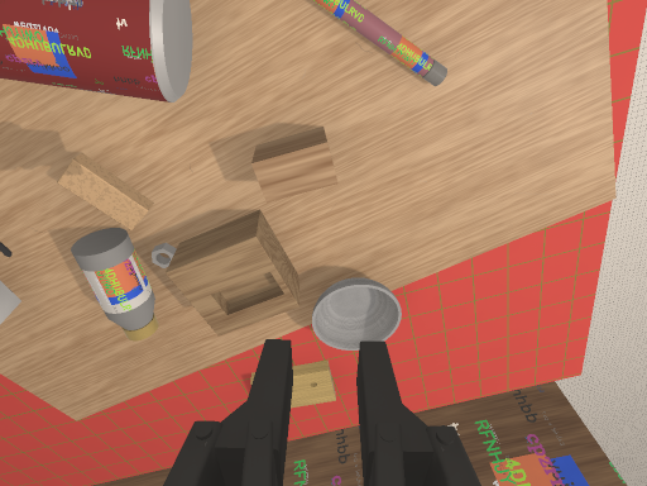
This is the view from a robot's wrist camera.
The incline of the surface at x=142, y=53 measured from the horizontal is 11 degrees.
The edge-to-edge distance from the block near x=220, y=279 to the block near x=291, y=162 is 1.1 in.
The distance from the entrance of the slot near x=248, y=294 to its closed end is 0.6 in.
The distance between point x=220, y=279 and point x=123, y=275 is 3.2 in.
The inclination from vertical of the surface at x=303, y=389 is 89 degrees.
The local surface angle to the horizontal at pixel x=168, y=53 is 88 degrees.
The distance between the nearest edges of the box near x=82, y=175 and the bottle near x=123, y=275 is 0.2 in.
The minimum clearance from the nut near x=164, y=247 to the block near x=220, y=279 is 0.2 in.
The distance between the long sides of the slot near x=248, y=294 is 1.1 in.
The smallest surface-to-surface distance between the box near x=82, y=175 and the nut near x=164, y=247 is 1.1 in.
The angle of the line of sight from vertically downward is 33 degrees.
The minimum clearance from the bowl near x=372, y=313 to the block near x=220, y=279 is 0.8 in.
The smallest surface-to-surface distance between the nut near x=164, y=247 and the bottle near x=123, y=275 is 0.4 in.
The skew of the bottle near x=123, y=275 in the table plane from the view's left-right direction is 86 degrees.
